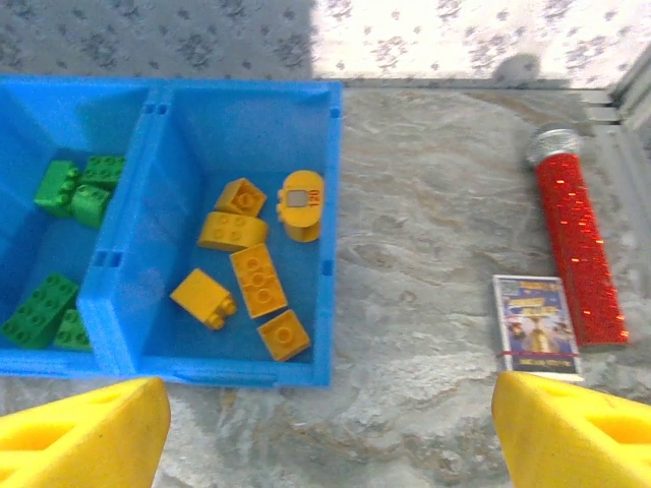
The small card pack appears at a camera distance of 13 in.
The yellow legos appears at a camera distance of 14 in.
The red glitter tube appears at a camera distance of 14 in.
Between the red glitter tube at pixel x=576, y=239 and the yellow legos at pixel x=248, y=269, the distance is 12 in.
